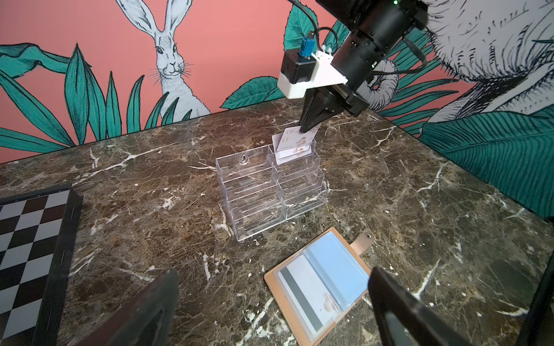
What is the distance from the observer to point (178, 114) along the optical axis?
0.574 m

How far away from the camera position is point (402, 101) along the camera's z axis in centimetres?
69.1

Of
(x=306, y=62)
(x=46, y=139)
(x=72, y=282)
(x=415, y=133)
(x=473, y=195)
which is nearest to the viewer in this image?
(x=306, y=62)

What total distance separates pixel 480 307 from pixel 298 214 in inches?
12.48

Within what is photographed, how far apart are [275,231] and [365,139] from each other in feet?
1.326

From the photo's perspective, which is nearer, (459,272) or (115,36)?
(459,272)

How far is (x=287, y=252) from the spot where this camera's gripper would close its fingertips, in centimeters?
26.2

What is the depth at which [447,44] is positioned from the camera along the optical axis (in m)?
0.549

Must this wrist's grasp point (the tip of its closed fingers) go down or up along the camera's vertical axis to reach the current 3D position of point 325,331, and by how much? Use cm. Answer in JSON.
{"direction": "down", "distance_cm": 16.0}

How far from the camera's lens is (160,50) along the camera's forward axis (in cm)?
46.3

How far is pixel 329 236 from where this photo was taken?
358 mm

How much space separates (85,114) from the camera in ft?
1.482

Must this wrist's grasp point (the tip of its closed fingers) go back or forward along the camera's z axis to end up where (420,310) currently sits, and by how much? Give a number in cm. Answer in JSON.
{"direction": "back", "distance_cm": 2.9}

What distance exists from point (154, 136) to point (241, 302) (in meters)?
0.422

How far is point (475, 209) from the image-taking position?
1.466ft

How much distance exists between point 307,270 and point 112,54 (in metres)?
0.564

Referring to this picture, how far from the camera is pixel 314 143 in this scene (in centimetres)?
39.6

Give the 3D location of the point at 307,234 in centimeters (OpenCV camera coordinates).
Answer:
(6.8, 11.8, 36.5)

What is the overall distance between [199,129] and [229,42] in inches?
9.41

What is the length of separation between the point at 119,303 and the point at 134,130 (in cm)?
41.1

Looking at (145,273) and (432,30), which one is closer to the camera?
(145,273)

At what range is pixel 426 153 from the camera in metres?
0.567

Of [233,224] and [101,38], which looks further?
[101,38]

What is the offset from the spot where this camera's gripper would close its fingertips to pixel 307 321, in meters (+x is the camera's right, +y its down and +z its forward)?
(0.051, 0.150, 0.175)

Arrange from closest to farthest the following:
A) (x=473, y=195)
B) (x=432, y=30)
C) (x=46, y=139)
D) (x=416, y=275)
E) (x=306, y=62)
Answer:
1. (x=306, y=62)
2. (x=416, y=275)
3. (x=46, y=139)
4. (x=473, y=195)
5. (x=432, y=30)

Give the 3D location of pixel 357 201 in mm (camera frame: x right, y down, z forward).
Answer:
(190, 72, 427)

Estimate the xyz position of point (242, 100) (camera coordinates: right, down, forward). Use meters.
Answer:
(-0.099, -0.213, 0.665)
